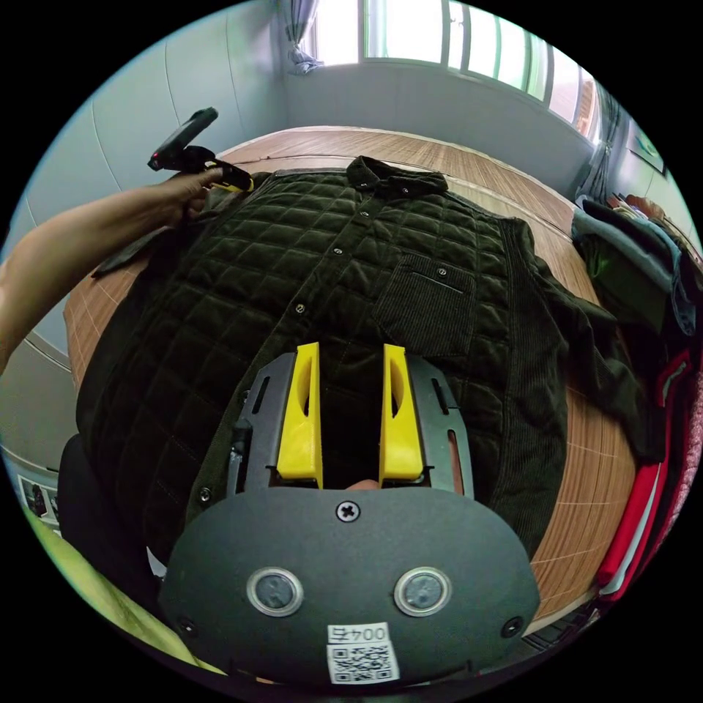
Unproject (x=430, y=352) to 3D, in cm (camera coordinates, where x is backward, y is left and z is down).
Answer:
(-16.6, -6.6, -0.4)

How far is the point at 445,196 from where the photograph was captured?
0.280 metres

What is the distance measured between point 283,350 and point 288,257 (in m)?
0.119

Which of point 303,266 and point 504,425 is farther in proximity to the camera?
point 303,266

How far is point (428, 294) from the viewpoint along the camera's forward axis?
0.629 feet

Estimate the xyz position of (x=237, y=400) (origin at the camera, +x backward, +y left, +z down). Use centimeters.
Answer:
(-14.4, 9.2, 3.4)

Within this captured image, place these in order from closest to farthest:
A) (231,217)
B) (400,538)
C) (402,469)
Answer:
(400,538) < (402,469) < (231,217)

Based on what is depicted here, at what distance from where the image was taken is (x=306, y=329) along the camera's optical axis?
0.561 feet

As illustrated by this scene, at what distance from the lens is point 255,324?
0.569 ft

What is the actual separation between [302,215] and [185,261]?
7.27 inches

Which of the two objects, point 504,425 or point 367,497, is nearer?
point 367,497

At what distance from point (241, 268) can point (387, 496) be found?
9.96 inches

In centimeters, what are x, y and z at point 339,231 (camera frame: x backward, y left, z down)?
(-22.9, 1.8, -15.8)

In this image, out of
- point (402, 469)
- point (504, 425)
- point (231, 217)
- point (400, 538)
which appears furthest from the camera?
point (231, 217)

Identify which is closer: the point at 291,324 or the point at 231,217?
the point at 291,324

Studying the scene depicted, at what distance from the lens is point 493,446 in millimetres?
135

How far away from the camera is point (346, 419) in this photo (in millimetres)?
143

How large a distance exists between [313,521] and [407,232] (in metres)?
0.291

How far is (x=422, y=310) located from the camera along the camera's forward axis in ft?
0.600

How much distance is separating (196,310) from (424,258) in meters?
0.264

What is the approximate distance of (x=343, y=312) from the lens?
0.586 feet

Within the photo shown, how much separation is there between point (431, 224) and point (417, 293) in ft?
0.476

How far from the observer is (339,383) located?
15.3 cm
